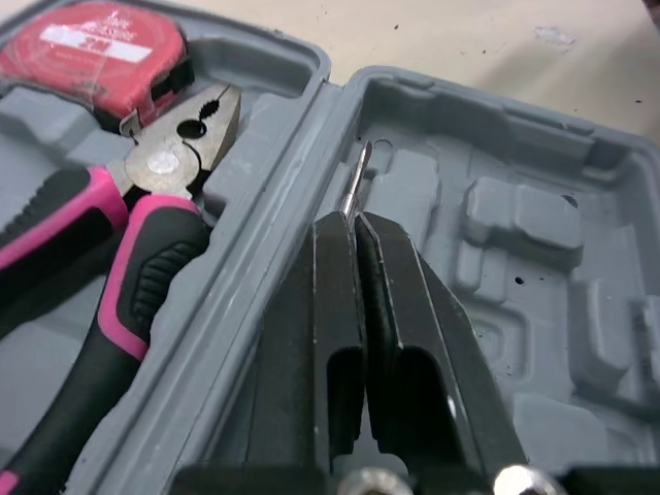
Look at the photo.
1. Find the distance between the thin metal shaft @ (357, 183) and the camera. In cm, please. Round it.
About 13 centimeters.
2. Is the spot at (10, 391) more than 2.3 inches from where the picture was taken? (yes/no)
Yes.
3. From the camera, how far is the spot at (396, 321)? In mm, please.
About 60 millimeters.
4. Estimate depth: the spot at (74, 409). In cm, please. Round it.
About 8 centimeters.
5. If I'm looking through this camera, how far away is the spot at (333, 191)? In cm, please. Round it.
About 12 centimeters.
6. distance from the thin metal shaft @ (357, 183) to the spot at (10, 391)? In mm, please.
About 106 millimeters.
